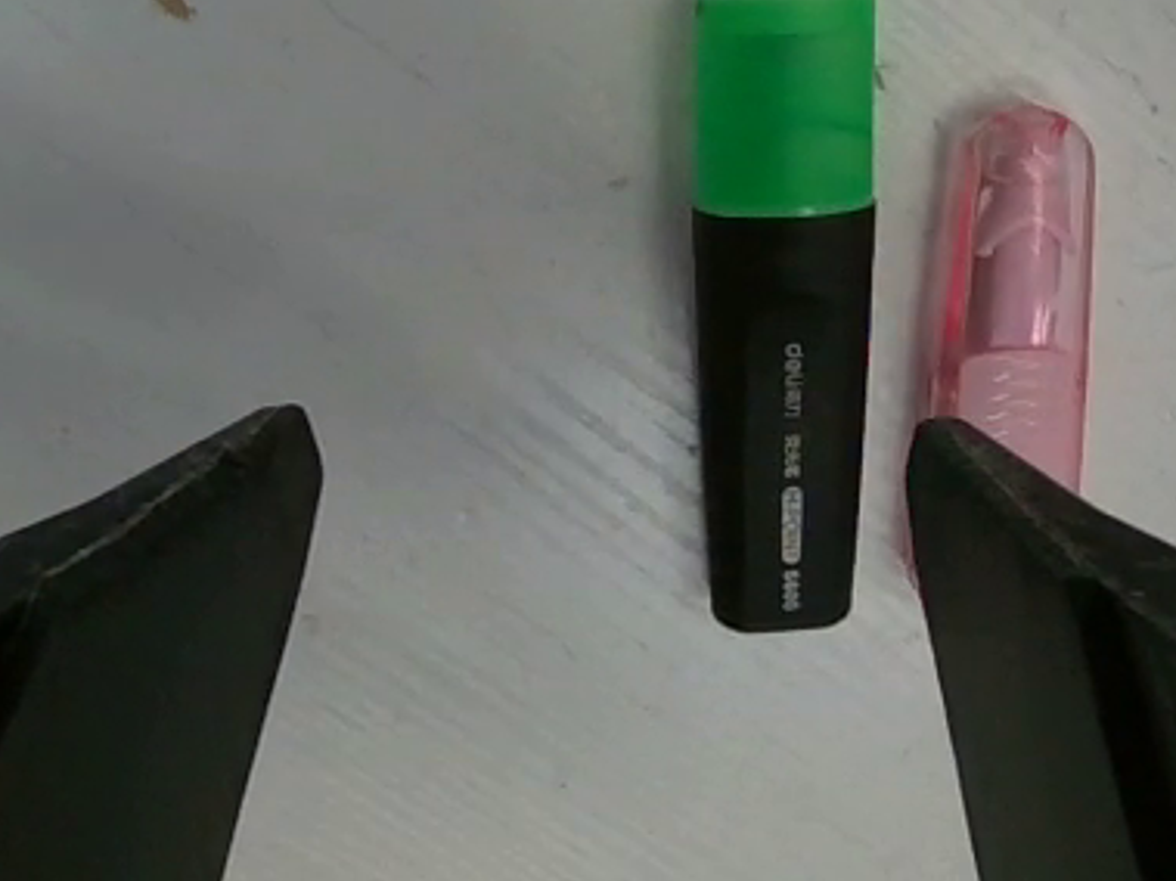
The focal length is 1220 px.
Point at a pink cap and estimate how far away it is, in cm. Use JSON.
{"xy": [1006, 370], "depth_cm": 18.8}
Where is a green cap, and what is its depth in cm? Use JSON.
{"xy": [786, 44], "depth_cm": 16.9}
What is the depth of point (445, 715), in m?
0.214
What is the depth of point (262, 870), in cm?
22.1
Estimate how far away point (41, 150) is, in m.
0.181
